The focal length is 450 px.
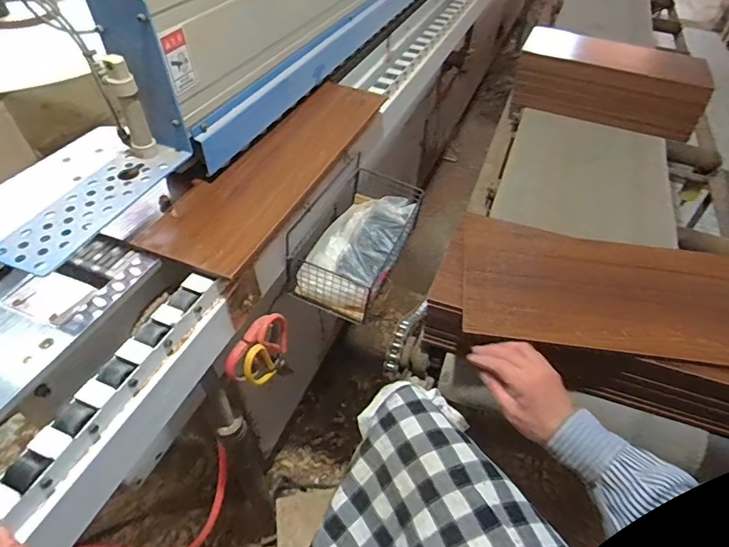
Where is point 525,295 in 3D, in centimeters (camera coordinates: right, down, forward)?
(24.3, 3.3, 66.8)

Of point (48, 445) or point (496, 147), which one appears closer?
point (48, 445)

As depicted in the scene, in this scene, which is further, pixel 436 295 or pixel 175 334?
pixel 436 295

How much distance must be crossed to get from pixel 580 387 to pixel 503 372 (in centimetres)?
24.4

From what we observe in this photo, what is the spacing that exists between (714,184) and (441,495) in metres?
1.39

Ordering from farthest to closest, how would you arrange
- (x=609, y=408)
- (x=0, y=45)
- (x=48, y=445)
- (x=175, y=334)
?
(x=0, y=45)
(x=609, y=408)
(x=175, y=334)
(x=48, y=445)

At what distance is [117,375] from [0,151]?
232.1cm

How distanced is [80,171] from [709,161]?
162.6 cm

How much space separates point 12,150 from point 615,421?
2.64 m

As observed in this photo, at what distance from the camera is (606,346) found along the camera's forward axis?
602mm

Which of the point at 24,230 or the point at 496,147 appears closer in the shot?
the point at 24,230

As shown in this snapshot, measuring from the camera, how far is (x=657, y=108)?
1.26 meters

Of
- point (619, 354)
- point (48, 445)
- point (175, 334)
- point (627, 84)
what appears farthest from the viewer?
point (627, 84)

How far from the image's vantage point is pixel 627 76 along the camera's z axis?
1225mm

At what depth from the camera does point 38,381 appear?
1.580ft

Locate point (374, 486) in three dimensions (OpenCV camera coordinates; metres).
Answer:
(0.015, 0.286, 0.604)

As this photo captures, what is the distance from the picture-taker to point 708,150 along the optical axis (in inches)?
52.06

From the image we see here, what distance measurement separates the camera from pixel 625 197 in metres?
1.07

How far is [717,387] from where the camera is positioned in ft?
1.91

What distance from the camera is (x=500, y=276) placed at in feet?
2.29

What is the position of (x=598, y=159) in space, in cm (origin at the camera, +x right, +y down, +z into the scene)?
(68.5, -33.3, 128.2)

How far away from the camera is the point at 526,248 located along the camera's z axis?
29.56 inches

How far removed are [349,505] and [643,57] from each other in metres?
1.57
